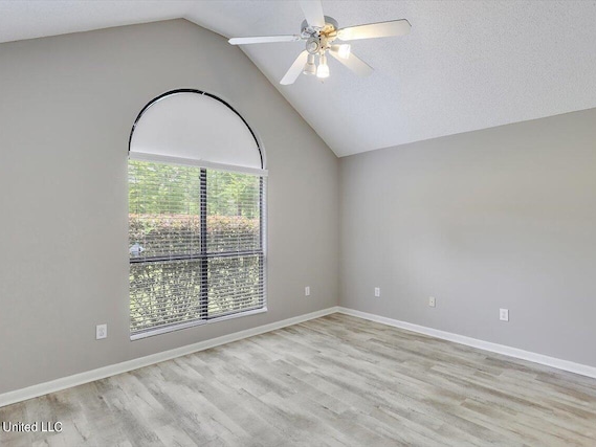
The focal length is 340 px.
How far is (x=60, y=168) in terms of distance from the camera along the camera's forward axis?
2.78 metres

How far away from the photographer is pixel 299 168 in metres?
4.54

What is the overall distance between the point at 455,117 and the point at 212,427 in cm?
356

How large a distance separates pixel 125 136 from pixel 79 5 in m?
1.03

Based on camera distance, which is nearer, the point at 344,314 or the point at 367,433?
the point at 367,433

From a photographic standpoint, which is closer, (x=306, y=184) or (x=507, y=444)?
(x=507, y=444)

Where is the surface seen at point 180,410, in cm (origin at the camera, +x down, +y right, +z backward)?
(133, -83, -242)

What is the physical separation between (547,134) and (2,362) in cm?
488

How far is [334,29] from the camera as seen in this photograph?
2.08 metres

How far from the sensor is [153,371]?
10.1 feet

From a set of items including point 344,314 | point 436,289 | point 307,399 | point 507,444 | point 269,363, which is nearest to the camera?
point 507,444

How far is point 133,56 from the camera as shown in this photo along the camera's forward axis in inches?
124

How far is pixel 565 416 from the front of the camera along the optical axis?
2286 millimetres

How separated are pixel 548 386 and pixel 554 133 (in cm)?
221

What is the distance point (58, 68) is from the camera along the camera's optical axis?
275cm

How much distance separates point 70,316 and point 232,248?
1.65 metres

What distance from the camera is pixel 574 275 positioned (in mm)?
2969

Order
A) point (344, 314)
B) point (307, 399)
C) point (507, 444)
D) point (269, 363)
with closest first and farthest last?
point (507, 444)
point (307, 399)
point (269, 363)
point (344, 314)

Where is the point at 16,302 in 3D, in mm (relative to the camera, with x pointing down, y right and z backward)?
(588, -2102, -2593)

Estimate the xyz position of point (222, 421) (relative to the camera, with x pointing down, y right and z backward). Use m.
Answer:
(1.33, -0.50, -2.30)

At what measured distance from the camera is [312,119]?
14.9 feet

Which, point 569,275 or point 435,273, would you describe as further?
point 435,273

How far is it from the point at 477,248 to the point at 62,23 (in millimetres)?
4202
